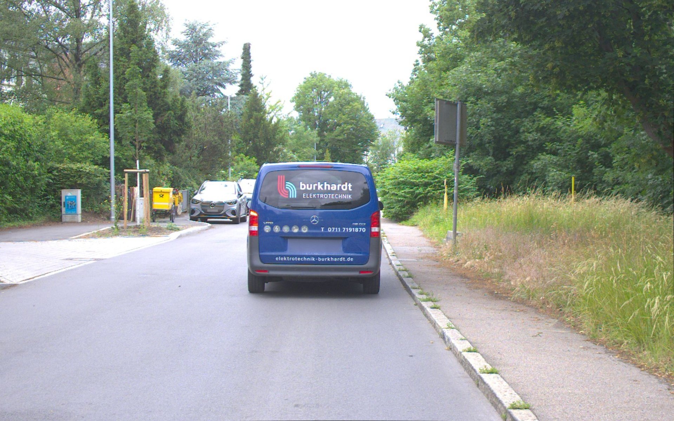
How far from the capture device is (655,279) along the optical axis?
10.5m

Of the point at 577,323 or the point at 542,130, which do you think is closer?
the point at 577,323

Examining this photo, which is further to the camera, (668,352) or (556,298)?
(556,298)

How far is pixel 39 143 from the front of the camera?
38.3 m

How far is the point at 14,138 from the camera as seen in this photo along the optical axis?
3554cm

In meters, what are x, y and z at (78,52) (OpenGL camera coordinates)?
(-10.45, 6.24, -49.06)

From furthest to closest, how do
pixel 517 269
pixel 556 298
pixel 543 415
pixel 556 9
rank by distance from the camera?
pixel 556 9, pixel 517 269, pixel 556 298, pixel 543 415

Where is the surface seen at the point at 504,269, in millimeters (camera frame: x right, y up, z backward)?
(2902, -1084, -20608)

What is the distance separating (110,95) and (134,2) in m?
6.40

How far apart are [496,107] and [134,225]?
18685mm

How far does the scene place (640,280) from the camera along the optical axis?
38.3ft

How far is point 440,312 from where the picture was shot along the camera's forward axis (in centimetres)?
1383

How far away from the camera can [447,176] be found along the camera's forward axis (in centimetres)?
4776

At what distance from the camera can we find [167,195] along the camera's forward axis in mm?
43205

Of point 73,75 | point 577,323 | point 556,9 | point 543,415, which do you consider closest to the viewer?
point 543,415

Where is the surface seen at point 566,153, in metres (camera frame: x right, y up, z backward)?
(9.48, 2.14, -49.10)

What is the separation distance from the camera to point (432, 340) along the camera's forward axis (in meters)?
12.0

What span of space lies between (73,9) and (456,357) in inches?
1750

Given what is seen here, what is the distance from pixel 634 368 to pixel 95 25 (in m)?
42.0

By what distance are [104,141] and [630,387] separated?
36706 mm

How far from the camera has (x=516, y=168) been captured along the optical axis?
4969 centimetres

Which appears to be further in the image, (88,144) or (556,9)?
(88,144)

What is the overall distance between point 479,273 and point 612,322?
27.1 ft
